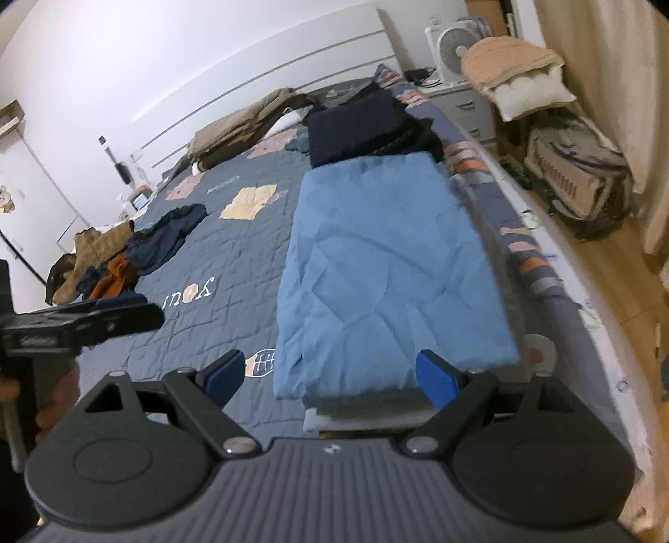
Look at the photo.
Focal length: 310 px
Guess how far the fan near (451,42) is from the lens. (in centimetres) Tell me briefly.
The depth of the fan near (451,42) is 106.9 centimeters.
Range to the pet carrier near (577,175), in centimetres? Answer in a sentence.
In this image, the depth of the pet carrier near (577,175) is roughly 73.6 centimeters.
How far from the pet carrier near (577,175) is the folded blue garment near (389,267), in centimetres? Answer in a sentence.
The vector from the folded blue garment near (389,267) to the pet carrier near (577,175) has a length of 96.7 centimeters.
